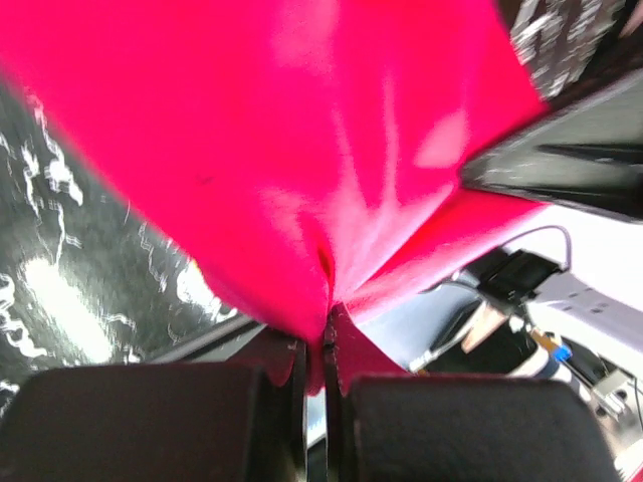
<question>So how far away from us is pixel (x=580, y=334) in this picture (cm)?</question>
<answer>Roughly 42.8 cm.</answer>
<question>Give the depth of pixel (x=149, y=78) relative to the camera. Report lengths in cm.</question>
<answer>Roughly 14.9 cm.</answer>
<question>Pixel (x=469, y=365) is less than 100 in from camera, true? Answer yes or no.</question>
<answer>Yes.</answer>
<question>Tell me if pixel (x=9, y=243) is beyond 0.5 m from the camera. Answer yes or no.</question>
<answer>No.</answer>
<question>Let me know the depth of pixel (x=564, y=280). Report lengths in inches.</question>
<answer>Roughly 18.5 in.</answer>
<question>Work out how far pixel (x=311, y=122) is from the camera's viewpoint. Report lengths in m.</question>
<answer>Roughly 0.164 m.</answer>
